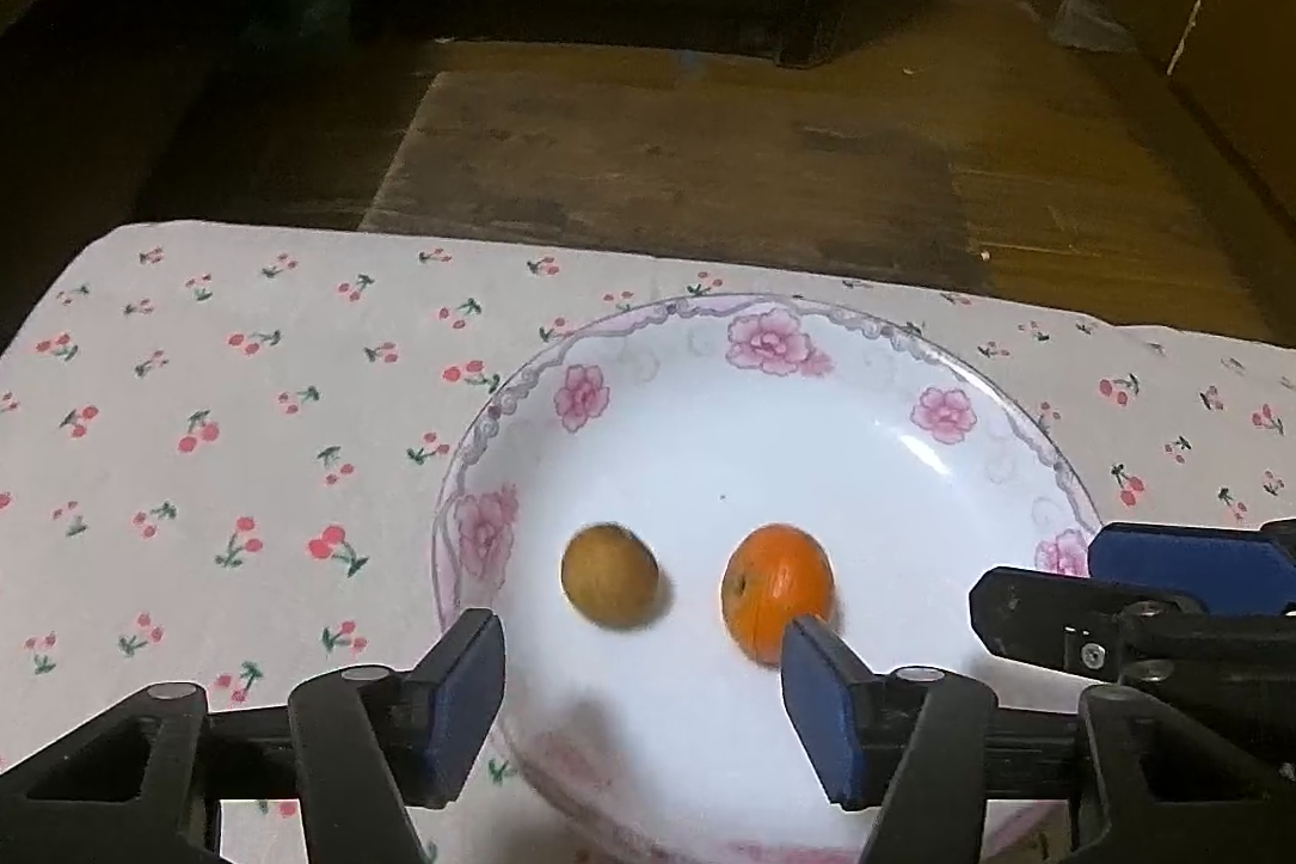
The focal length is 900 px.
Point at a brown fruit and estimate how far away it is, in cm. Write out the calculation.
Position in the image: (610, 576)
Opposite edges: (610, 525), (610, 627)
Size in the image = 627 - 525 = 102 px
Actual size ≈ 2.7 cm
Depth = focal length * actual size / size in the image = 900 * 2.7 / 102 = 23.8 cm
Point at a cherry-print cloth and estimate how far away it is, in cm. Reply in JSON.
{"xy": [172, 460], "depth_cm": 26.0}
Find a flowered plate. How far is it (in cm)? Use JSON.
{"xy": [769, 388], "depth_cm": 28.9}
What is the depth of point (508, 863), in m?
0.199
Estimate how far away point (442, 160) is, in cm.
39.8
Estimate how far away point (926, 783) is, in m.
0.078
